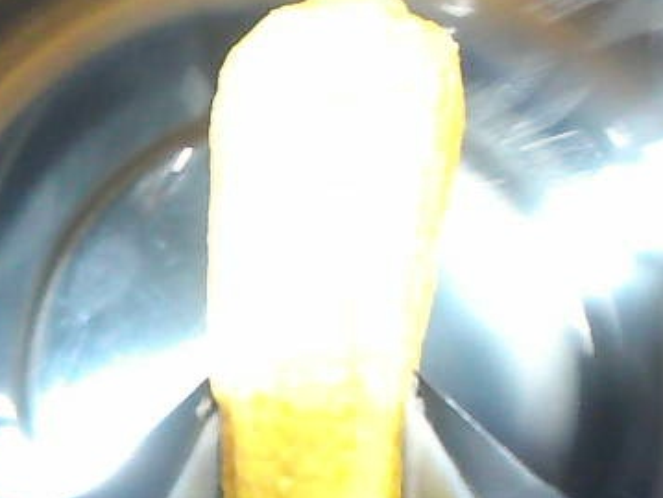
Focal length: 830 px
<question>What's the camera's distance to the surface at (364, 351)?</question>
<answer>4.1 inches</answer>
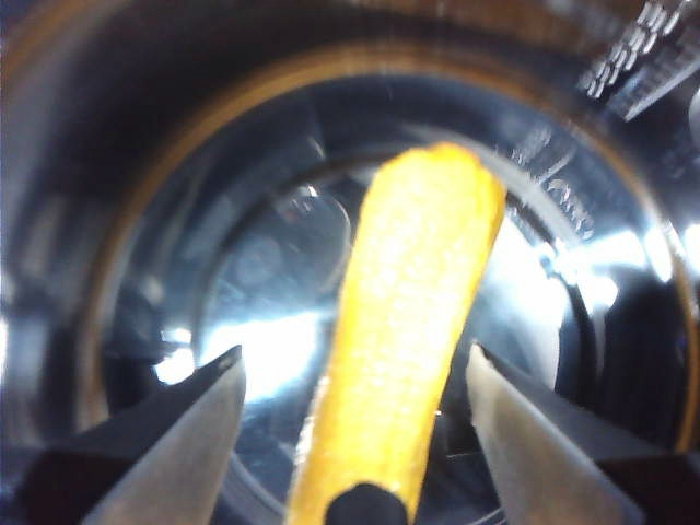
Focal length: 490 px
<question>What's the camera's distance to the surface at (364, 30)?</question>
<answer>5.9 inches</answer>
